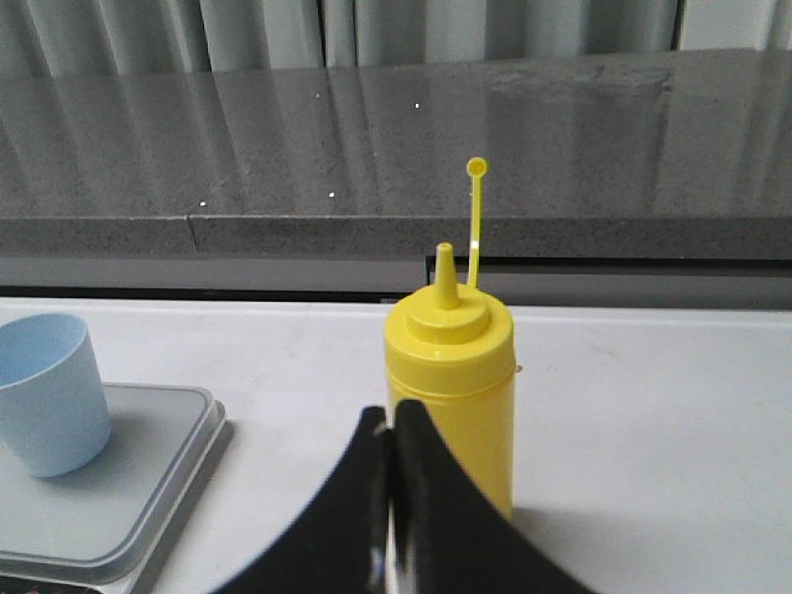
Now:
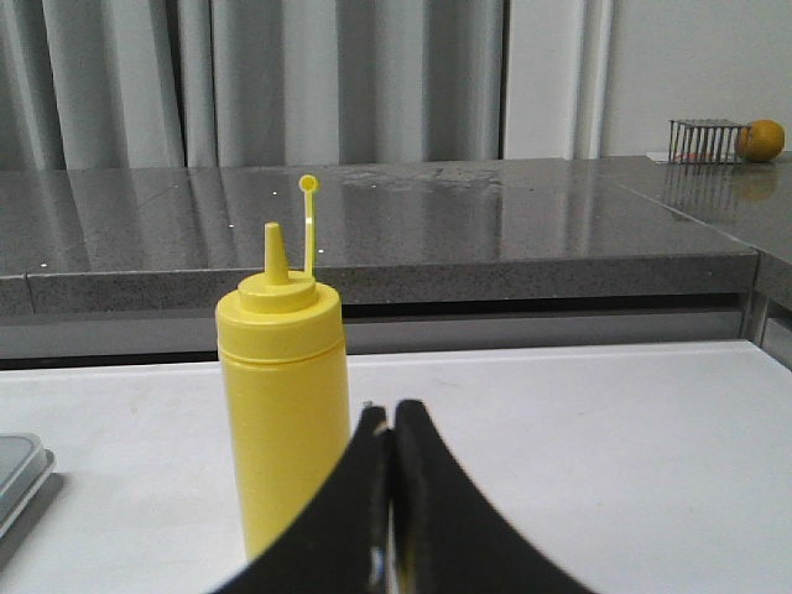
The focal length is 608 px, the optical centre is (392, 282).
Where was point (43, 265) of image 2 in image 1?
[203, 204]
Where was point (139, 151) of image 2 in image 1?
[278, 45]
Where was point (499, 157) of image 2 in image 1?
[673, 47]
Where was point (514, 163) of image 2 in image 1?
[692, 58]
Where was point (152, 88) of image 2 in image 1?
out of view
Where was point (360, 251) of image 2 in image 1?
[514, 195]
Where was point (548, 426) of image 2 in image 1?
[722, 415]
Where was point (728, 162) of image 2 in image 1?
out of view
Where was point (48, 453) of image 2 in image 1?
[219, 405]
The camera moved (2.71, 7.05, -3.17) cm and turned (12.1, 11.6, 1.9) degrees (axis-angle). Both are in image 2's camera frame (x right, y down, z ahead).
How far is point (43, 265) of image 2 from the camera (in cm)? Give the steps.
Same point in image 1: (203, 204)
Lens distortion: small
With the camera's turn undone = (203, 204) rotated by (-12.1, -11.6, -1.9) degrees = (57, 341)
Parallax in y = 341 − 265 = 76 px
Pixels from centre = 341 − 282 = 59 px
Depth = (focal length × move down − pixels from centre × move ahead) / parallax = (608 × 7.05 − 59 × (-3.17)) / 76 = (4286.4 − (-187.03)) / 76 = 4473.43 / 76 = 58.9 cm
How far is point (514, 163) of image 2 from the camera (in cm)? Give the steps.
Same point in image 1: (692, 58)
Lens distortion: small
With the camera's turn undone = (692, 58) rotated by (-12.1, -11.6, -1.9) degrees = (535, 199)
Parallax in y = 199 − 163 = 36 px
Pixels from centre = 199 − 282 = -83 px
Depth = (focal length × move down − pixels from centre × move ahead) / parallax = (608 × 7.05 − (-83) × (-3.17)) / 36 = (4286.4 − 263.11) / 36 = 4023.29 / 36 = 111.8 cm
